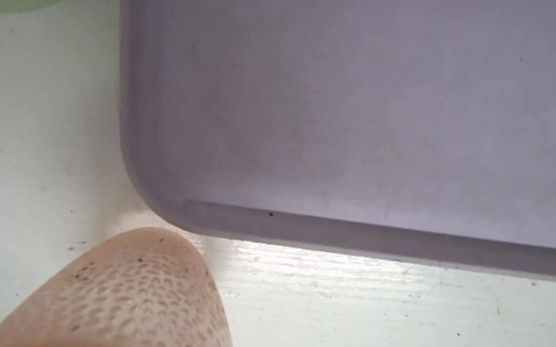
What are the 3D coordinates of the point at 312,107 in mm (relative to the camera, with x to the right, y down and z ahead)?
(12, -22, 130)

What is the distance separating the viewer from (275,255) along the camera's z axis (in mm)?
148

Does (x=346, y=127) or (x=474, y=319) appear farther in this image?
(x=474, y=319)

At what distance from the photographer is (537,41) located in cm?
13.1

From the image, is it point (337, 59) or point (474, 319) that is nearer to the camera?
point (337, 59)

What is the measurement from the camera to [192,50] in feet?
0.40

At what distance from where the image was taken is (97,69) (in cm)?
12.3

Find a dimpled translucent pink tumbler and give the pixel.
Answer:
(120, 317)

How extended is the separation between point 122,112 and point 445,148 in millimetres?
122

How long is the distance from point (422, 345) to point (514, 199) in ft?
0.24

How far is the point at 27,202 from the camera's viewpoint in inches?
5.20

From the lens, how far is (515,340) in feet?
0.55

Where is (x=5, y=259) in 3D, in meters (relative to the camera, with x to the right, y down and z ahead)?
(-0.129, 0.038, 0.137)

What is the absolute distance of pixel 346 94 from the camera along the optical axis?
0.13 meters

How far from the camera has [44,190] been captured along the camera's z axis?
0.13m

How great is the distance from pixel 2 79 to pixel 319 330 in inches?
6.78

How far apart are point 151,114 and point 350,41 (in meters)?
0.08
